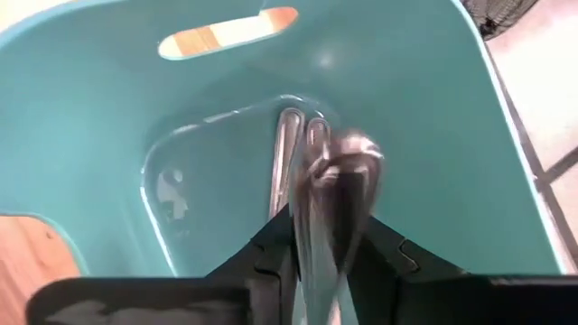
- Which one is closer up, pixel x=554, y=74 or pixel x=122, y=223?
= pixel x=122, y=223
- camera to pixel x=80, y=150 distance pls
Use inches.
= 4.7
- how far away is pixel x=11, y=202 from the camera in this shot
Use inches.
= 3.5
